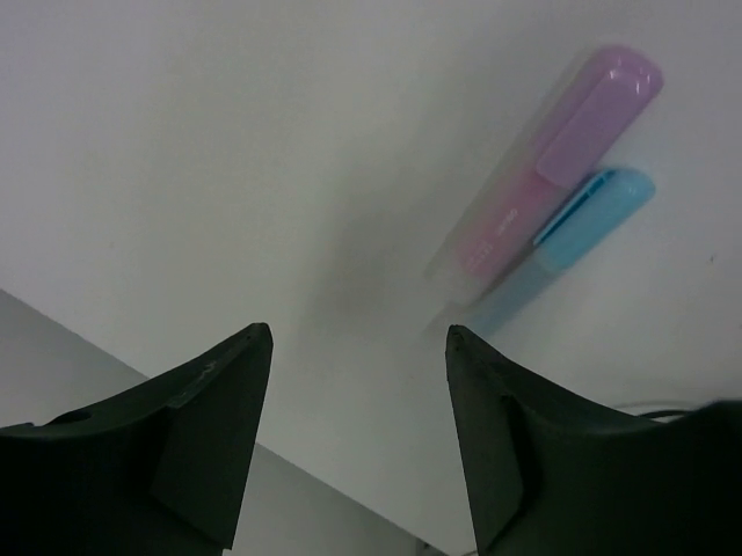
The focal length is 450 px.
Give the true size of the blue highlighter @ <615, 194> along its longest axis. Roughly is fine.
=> Roughly 4 in.
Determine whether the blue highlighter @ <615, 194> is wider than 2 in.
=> No.
